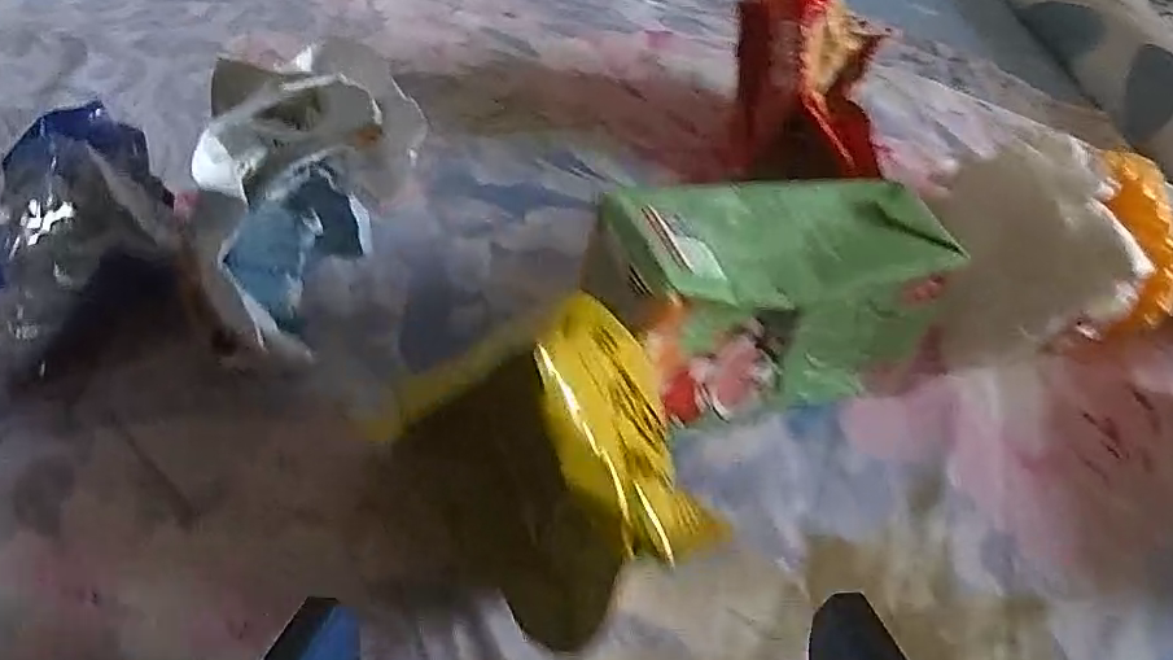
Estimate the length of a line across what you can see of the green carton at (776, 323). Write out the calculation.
Actual span ~ 5.3 cm
Endpoints: (769, 183), (781, 406)
Span in pixels = sqrt((781 - 769)**2 + (406 - 183)**2) = 223 px
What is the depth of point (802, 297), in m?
0.16
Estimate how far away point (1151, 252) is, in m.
0.21
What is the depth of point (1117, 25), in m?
0.65
